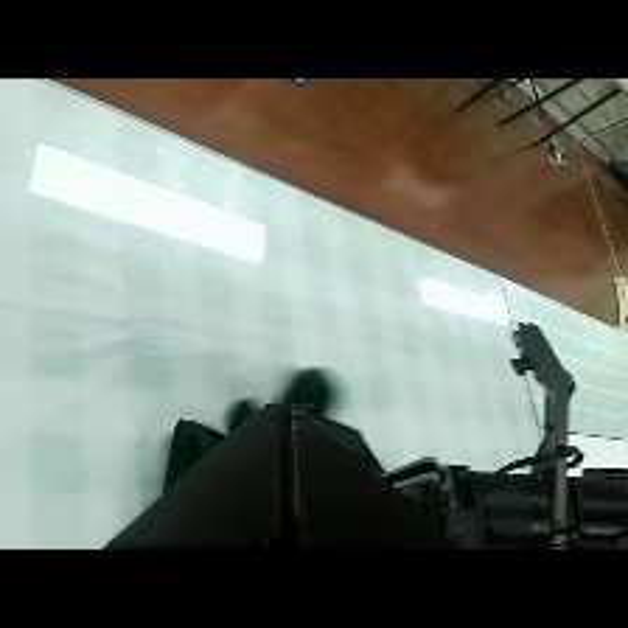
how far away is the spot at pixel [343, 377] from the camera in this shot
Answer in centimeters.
70.7
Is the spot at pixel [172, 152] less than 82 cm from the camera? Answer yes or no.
Yes.
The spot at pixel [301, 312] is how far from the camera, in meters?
0.691
